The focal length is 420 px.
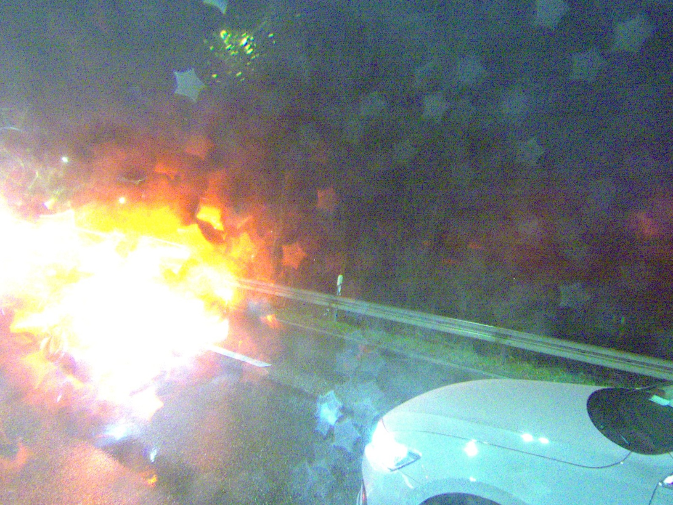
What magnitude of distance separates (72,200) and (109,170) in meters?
4.94

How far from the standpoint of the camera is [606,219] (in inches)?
897

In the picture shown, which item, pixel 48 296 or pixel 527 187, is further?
pixel 527 187

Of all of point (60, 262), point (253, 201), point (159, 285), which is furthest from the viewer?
point (253, 201)

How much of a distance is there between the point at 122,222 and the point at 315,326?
2073cm

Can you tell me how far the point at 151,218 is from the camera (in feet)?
74.0

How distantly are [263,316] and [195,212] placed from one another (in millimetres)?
14963

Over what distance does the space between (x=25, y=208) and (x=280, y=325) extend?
46.1 meters

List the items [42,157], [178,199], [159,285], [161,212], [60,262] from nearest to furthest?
[159,285], [60,262], [178,199], [161,212], [42,157]

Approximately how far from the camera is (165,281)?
4507mm

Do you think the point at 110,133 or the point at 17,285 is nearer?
the point at 17,285

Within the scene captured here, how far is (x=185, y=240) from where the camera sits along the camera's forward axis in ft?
70.9

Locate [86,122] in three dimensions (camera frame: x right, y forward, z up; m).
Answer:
(-22.79, 39.59, 11.39)

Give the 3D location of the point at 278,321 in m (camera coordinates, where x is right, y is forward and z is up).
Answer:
(-1.40, 10.11, -1.62)

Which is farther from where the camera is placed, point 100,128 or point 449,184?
point 100,128

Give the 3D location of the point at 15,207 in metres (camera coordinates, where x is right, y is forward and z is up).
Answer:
(-32.37, 43.91, 4.32)

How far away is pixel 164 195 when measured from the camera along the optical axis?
23267 millimetres

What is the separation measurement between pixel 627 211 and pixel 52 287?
14798 millimetres

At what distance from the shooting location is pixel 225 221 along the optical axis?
2038cm

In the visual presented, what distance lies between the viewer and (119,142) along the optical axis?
34270 millimetres

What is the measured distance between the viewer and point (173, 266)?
5.03 m

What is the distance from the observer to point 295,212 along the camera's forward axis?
1789 centimetres

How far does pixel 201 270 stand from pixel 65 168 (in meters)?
38.3
